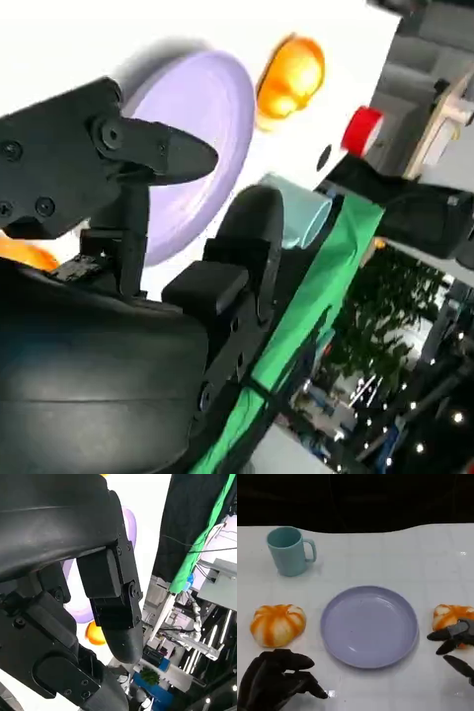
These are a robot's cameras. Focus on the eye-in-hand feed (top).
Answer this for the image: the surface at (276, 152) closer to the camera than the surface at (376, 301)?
Yes
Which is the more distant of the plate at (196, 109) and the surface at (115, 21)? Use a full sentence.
Of the plate at (196, 109) and the surface at (115, 21), the more remote from the camera is the plate at (196, 109).
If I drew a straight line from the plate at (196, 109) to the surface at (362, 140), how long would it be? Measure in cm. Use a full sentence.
The surface at (362, 140) lies at a distance from the plate at (196, 109) of about 54.5 cm.
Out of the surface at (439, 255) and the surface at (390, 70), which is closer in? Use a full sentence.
Between the surface at (439, 255) and the surface at (390, 70), the lens is nearest to the surface at (439, 255).
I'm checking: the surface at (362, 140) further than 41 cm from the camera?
Yes
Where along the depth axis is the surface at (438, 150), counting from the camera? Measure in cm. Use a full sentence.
The picture puts the surface at (438, 150) at a depth of 192.7 cm.
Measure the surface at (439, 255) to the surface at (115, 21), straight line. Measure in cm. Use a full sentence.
The straight-line distance between the surface at (439, 255) and the surface at (115, 21) is 145.4 cm.
